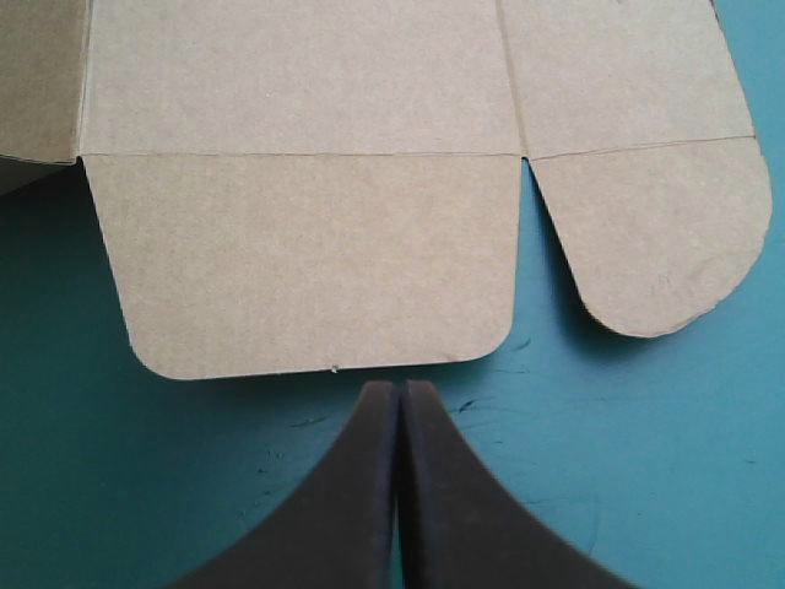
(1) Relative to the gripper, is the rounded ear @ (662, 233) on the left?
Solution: no
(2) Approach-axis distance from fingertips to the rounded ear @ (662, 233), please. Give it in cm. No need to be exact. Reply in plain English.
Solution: Only counting the approach direction, the rounded ear @ (662, 233) is forward of the fingertip plane by 14 cm.
